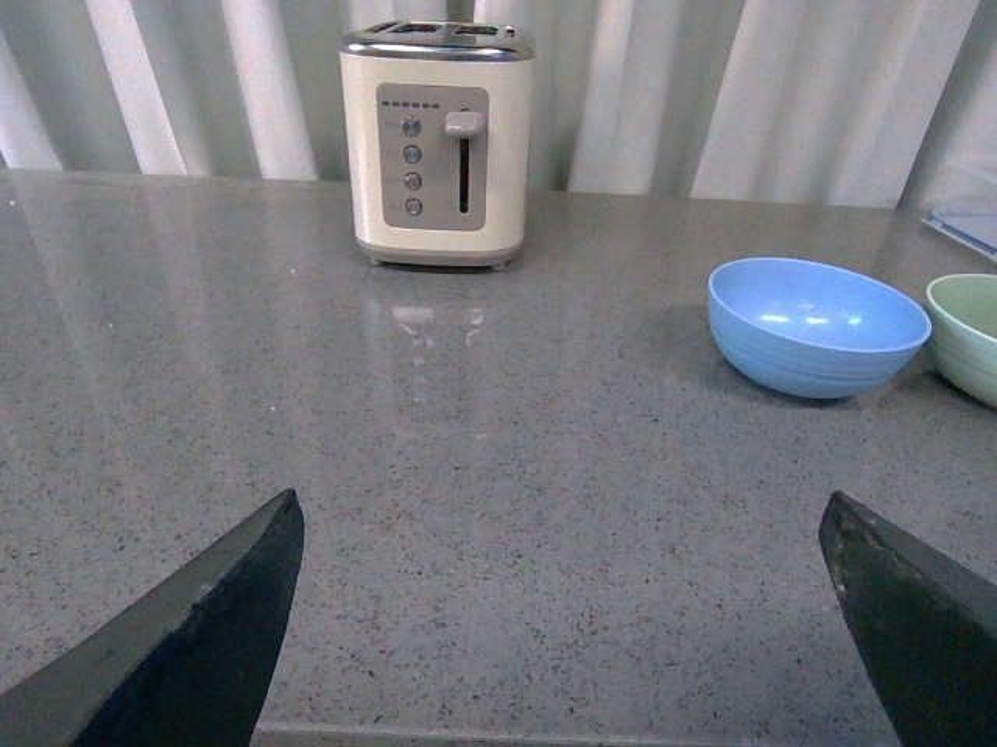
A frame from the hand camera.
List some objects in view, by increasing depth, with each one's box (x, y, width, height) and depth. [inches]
- green bowl: [925, 274, 72, 134]; 17.5 in
- blue bowl: [709, 257, 223, 141]; 17.5 in
- cream toaster: [340, 22, 194, 247]; 18.2 in

